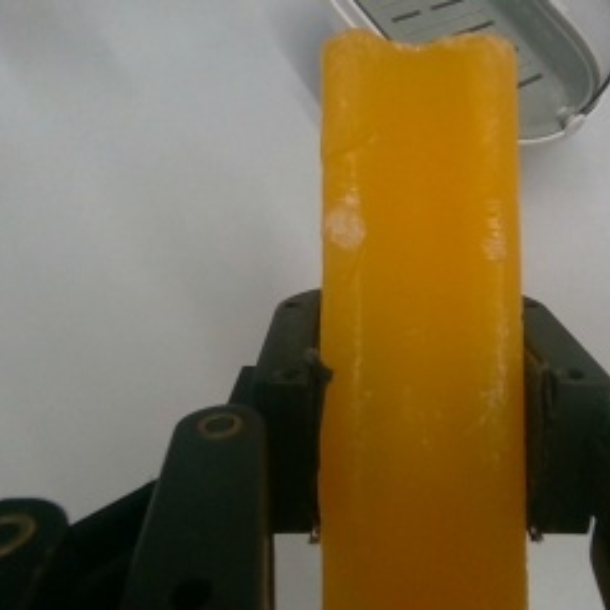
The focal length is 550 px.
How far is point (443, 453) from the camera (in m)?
0.081
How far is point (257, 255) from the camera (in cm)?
23.9
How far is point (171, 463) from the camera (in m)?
0.064
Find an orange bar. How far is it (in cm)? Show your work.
Position in the image: (423, 433)
Edges: (321, 320), (519, 320)
Size in pixels = 519 - 321 = 198 px
Physical size ≈ 3.0 cm
Depth = focal length · physical size / size in pixels = 550 · 3.0 / 198 = 8.3 cm
